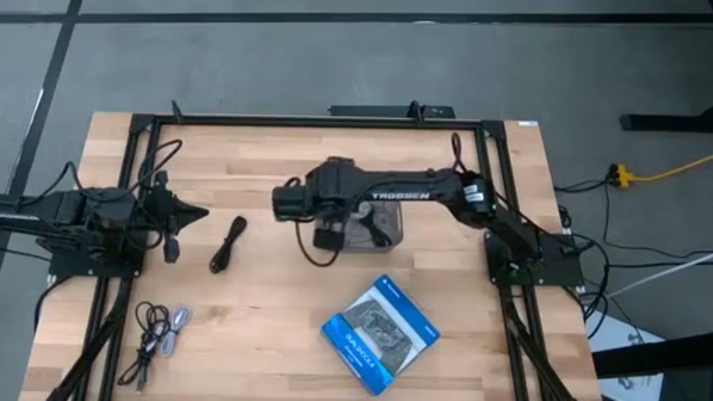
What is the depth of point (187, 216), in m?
0.887
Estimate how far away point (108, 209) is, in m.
0.746
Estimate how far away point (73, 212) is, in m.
0.788
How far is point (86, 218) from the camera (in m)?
0.780
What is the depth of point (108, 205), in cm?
74.8
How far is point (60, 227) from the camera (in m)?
0.787
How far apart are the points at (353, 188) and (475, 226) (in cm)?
22.4
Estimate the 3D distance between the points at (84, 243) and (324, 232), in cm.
48.0
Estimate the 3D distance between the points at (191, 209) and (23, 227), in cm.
33.4
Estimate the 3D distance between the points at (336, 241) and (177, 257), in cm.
30.6
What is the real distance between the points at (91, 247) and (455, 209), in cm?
70.6
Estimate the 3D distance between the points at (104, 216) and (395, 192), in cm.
48.3
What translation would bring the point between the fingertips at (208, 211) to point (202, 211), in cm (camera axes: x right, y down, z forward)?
-0.9, 0.0, -1.3
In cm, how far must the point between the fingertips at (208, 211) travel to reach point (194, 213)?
3.5
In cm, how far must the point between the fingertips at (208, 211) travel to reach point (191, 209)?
3.8
